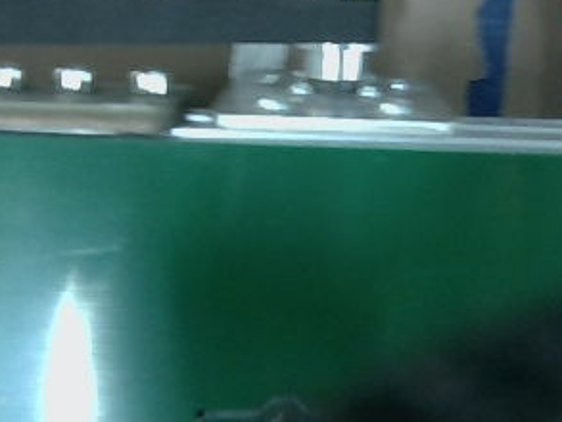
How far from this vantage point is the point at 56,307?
0.601 feet

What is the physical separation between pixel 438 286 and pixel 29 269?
0.082 metres

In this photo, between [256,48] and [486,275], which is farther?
[256,48]

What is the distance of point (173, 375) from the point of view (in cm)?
18.6

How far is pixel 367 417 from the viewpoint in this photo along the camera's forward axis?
104 mm

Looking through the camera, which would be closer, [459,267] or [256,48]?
[459,267]

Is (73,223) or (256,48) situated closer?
(73,223)

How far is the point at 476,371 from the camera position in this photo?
0.350ft

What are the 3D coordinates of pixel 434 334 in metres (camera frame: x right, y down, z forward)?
(0.031, 0.025, 0.180)

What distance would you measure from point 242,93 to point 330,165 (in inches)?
1.19

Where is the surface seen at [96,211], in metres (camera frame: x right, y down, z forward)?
(-0.036, 0.000, 0.177)

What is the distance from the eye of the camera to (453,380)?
10.6 cm

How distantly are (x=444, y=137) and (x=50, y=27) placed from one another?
81 millimetres

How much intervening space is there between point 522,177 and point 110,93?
8.2 centimetres

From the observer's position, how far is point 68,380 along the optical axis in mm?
187

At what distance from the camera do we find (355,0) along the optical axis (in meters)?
0.193

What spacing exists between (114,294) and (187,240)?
0.061 ft

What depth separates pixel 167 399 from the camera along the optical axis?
0.188 m

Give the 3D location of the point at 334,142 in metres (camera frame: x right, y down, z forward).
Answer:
(0.010, -0.013, 0.171)

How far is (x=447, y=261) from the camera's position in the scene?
17.6cm

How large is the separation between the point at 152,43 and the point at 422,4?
82mm
